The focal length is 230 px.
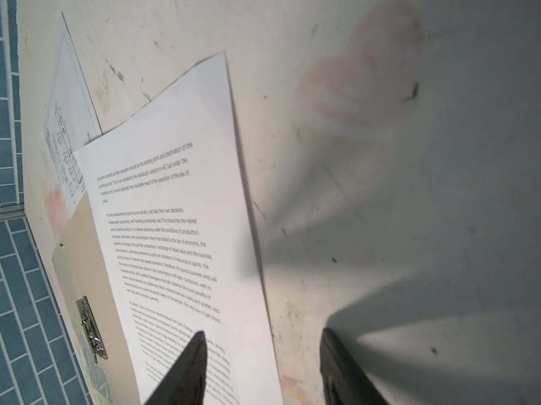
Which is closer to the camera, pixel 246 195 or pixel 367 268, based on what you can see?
pixel 367 268

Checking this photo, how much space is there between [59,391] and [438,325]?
1019 millimetres

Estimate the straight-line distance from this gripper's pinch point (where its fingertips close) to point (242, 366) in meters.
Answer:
0.06

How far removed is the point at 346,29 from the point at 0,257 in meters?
1.05

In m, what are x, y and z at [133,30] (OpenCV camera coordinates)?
(-0.082, -0.095, 0.135)

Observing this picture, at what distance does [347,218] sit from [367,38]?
0.05 meters

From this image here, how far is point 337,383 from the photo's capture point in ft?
0.23

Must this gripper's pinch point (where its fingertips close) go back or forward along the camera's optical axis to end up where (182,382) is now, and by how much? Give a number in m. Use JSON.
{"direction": "back", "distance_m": 0.028}

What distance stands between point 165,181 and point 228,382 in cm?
13.1

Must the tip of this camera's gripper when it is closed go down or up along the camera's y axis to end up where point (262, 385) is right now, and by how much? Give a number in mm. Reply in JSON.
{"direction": "down", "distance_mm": 43}

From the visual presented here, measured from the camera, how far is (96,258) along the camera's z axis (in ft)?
0.89

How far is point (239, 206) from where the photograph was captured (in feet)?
0.36

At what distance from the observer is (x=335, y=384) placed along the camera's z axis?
0.07 meters

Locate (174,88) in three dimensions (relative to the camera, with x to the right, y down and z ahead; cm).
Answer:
(-5.2, -5.7, 12.1)

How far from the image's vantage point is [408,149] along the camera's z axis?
0.218ft

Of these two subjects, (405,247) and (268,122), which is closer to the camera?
(405,247)

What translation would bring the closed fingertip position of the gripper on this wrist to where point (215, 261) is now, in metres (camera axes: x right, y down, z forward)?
(-0.026, -0.023, 0.035)

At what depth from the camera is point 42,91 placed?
0.28 m

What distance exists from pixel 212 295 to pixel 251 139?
0.09 metres

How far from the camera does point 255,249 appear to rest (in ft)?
0.36

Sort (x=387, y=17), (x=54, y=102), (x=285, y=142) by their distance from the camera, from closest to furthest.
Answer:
1. (x=387, y=17)
2. (x=285, y=142)
3. (x=54, y=102)

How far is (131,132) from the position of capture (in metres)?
0.16

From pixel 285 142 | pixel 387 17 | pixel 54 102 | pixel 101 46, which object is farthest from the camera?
pixel 54 102

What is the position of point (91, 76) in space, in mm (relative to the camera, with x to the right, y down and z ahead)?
(-148, -96, 183)

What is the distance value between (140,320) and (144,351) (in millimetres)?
37

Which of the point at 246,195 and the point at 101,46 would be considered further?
the point at 101,46

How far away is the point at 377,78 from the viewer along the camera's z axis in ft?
0.22
